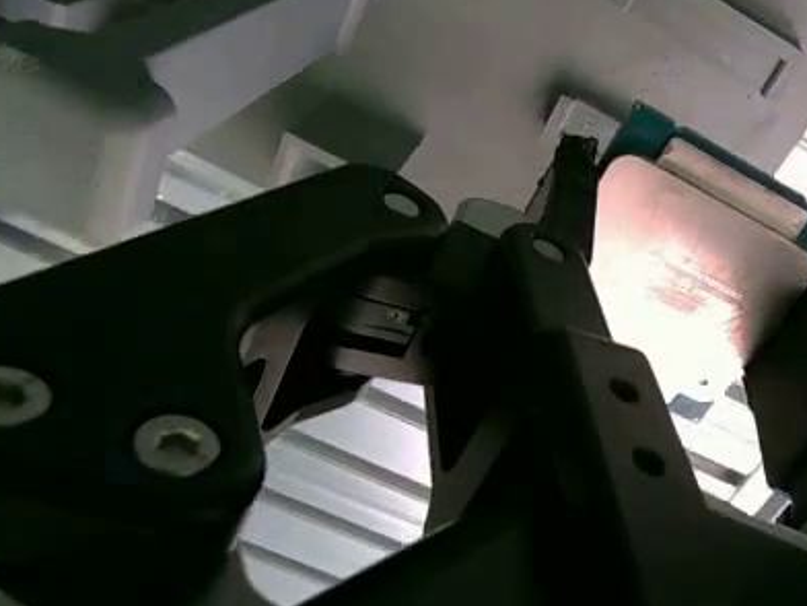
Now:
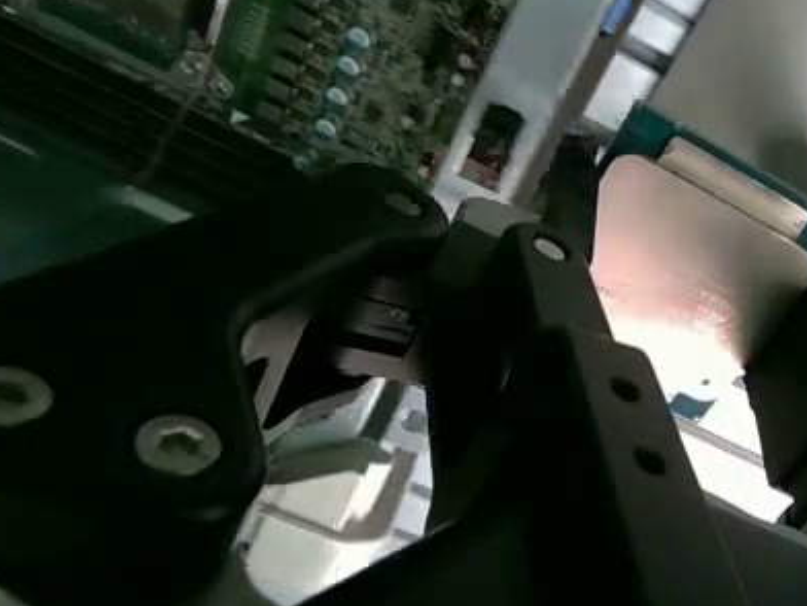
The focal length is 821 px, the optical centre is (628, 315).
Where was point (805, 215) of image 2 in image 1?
moved
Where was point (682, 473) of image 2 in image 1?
on the gripper
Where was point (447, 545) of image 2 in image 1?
on the gripper
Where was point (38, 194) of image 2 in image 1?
out of view
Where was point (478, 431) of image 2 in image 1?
on the gripper
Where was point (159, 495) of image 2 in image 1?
on the gripper
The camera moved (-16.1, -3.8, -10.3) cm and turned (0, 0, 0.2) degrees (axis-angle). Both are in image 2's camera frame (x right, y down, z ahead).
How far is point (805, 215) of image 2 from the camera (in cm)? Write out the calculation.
In image 1: it moved, so can't triangulate
Estimated depth ≈ 14.1 cm
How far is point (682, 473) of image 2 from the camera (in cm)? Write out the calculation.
In image 1: it moves with the camera, so can't triangulate
Estimated depth ≈ 7.9 cm
